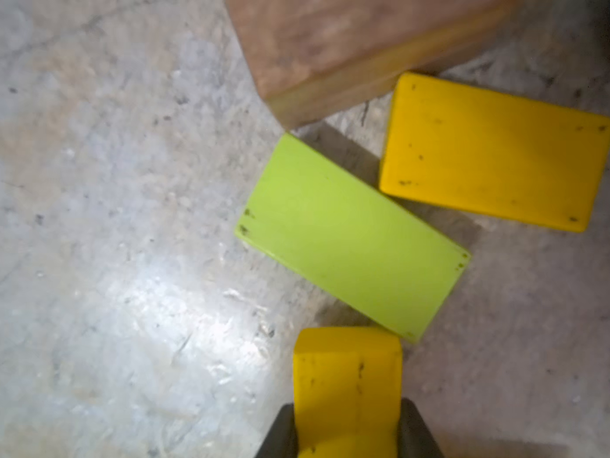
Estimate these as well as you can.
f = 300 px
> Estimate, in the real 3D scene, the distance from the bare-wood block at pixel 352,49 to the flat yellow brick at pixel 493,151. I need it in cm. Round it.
About 4 centimetres
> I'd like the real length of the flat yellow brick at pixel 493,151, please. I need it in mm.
About 60 millimetres
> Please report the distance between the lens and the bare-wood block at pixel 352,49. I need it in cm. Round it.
About 6 centimetres
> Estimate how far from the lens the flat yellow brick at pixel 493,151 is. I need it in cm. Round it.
About 8 centimetres
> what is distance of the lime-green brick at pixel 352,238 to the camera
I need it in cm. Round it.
About 8 centimetres
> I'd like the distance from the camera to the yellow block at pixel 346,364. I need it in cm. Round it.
About 8 centimetres
